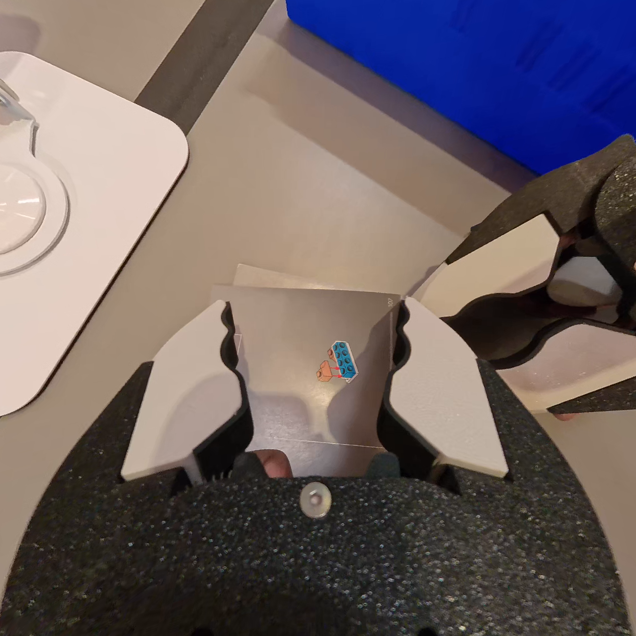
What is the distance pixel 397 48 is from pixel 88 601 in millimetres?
296

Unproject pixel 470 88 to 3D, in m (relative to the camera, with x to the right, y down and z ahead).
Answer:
(0.108, -0.162, 0.188)

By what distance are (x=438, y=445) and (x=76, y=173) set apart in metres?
0.265

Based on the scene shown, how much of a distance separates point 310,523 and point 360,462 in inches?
4.69

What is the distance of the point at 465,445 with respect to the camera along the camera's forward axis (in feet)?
0.206

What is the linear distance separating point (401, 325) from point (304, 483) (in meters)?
0.082

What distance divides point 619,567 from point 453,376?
0.227 m

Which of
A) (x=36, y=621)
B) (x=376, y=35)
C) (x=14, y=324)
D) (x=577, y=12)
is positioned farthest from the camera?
(x=376, y=35)

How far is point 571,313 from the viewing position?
14.7 cm

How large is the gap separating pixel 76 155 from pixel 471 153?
0.965ft

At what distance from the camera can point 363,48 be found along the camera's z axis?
20.7cm

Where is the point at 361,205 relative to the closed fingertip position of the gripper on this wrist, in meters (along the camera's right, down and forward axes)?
(0.034, -0.075, 0.056)

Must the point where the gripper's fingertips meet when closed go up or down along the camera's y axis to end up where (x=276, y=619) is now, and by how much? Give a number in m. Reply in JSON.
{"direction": "down", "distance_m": 0.052}

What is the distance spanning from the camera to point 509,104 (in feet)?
0.597

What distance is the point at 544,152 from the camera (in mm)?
197

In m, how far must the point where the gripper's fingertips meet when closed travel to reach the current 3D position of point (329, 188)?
0.105

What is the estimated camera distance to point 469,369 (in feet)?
0.275

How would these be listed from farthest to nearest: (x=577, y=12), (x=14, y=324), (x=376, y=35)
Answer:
(x=376, y=35) > (x=14, y=324) > (x=577, y=12)

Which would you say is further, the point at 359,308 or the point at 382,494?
the point at 359,308

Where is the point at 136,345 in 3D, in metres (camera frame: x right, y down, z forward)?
(-0.118, 0.018, 0.174)

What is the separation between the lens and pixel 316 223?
19.6cm

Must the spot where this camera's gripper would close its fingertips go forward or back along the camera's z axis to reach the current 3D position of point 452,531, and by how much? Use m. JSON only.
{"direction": "back", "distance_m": 0.099}

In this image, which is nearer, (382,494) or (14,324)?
(382,494)

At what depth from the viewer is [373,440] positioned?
0.158 metres

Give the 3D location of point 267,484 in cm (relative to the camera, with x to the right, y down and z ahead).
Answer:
(-1.0, 3.2, 5.2)

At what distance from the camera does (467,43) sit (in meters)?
0.167

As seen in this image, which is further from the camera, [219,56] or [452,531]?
[219,56]
